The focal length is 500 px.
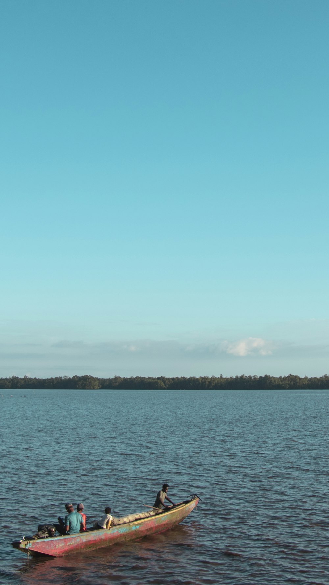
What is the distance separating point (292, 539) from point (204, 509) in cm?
731

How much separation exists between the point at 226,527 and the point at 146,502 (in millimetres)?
7025

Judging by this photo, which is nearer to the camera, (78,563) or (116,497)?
(78,563)

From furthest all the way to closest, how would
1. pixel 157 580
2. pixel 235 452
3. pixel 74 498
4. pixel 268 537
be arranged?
pixel 235 452 > pixel 74 498 > pixel 268 537 > pixel 157 580

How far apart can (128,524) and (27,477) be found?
1812 centimetres

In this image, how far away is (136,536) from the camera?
28.0m

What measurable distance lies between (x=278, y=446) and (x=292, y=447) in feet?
5.67

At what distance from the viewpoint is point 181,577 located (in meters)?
22.8

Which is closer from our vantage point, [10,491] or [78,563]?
[78,563]

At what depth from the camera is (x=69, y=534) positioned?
2575 centimetres

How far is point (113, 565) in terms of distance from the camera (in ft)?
81.0

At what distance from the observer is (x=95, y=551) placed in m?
26.5

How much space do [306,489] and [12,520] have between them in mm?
21294

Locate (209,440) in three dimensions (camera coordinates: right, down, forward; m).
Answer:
(5.94, 19.71, 67.00)

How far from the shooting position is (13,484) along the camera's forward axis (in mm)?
39938

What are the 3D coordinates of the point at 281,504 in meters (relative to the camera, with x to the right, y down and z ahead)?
(7.88, 14.32, 33.91)

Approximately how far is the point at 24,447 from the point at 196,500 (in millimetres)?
35009

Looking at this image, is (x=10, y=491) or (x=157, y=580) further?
(x=10, y=491)

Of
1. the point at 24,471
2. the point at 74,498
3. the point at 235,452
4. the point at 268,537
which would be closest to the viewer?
the point at 268,537

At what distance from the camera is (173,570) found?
23.8 metres

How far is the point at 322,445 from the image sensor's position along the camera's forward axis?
205ft

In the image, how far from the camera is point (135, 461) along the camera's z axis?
5025cm

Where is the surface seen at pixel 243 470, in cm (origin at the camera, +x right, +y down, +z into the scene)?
(713, 1608, 4553)
